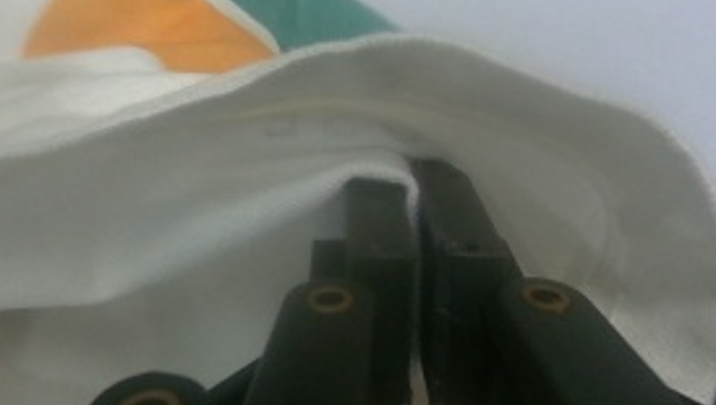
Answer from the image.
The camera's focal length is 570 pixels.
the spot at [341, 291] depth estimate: 7.4 cm
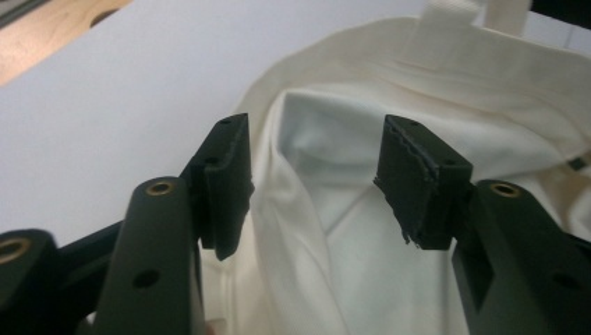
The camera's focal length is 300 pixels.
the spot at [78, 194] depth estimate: 21.0 cm
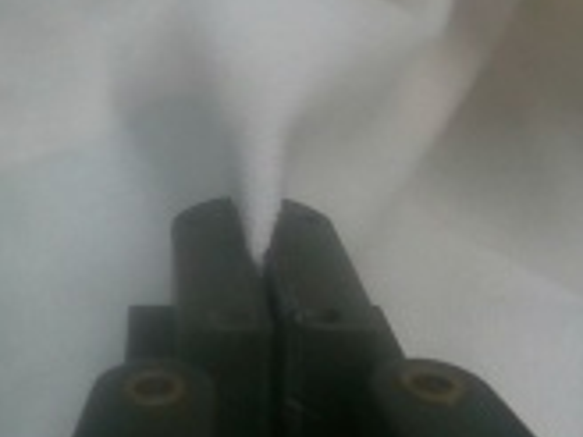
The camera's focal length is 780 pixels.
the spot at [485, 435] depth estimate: 7.0 cm
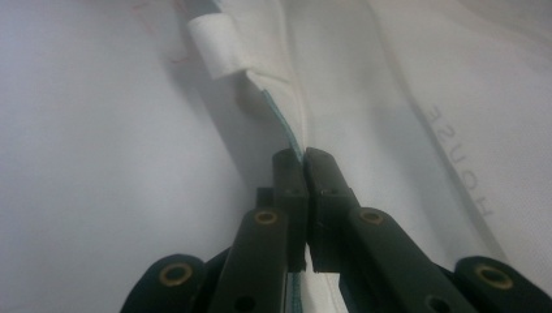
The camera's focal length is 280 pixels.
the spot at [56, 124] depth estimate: 12.4 cm
